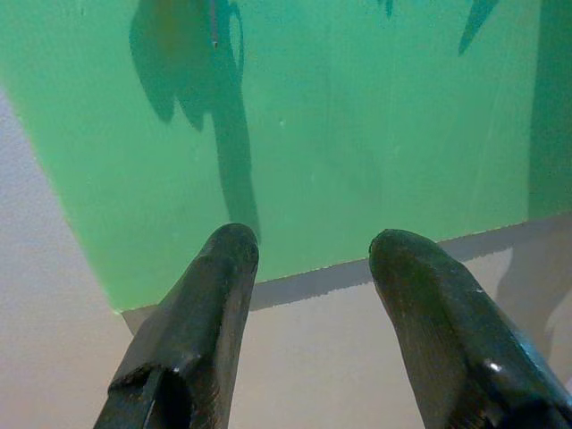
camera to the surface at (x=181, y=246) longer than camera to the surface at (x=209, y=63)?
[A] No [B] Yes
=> B
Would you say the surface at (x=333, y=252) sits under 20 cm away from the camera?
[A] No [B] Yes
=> A
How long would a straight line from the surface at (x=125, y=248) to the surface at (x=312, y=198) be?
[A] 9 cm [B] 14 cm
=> B
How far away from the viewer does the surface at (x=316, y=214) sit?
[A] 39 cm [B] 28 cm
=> B
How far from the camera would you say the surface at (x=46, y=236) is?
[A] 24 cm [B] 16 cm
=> A
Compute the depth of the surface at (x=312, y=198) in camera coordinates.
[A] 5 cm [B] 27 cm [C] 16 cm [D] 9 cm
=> B
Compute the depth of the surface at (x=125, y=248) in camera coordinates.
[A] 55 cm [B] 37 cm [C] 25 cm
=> C
